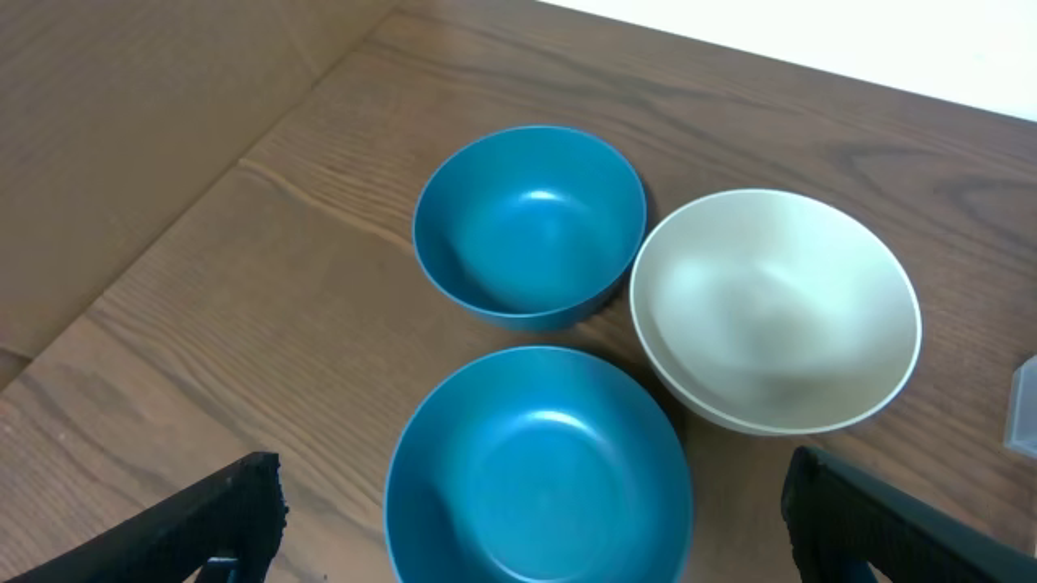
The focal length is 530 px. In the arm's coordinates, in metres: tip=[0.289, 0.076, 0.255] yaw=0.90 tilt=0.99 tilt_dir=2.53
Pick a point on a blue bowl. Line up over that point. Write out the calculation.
Blue bowl: pixel (538, 486)
Spot straight below the gripper: (561, 562)
Offset right in the image: about -0.013 m
Offset up in the image: about 0.043 m
Image right, in the arm's axes = (cos(yaw), sin(yaw)) = (cos(0.90), sin(0.90)) = (0.622, 0.783)
Image up, in the arm's axes = (-sin(yaw), cos(yaw)) = (-0.783, 0.622)
Move = offset right * image right + offset up * image up = -0.013 * (0.622, 0.783) + 0.043 * (-0.783, 0.622) = (-0.042, 0.017) m
New position = tip + move = (0.289, 0.076) + (-0.042, 0.017) = (0.247, 0.093) m
Length of the move = sqrt((-0.042)^2 + 0.017^2) = 0.045 m
Already lined up (within 0.02 m)? 0.045 >= 0.02, so no
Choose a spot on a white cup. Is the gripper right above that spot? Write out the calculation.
White cup: pixel (775, 310)
Spot straight below the gripper: (561, 562)
Offset right in the image: about 0.163 m
Offset up in the image: about 0.165 m
Image right, in the arm's axes = (cos(yaw), sin(yaw)) = (cos(0.90), sin(0.90)) = (0.622, 0.783)
Image up, in the arm's axes = (-sin(yaw), cos(yaw)) = (-0.783, 0.622)
Move = offset right * image right + offset up * image up = 0.163 * (0.622, 0.783) + 0.165 * (-0.783, 0.622) = (-0.028, 0.230) m
New position = tip + move = (0.289, 0.076) + (-0.028, 0.230) = (0.261, 0.306) m
Length of the move = sqrt((-0.028)^2 + 0.230^2) = 0.232 m
Lined up (within 0.02 m)? 0.232 >= 0.02, so no
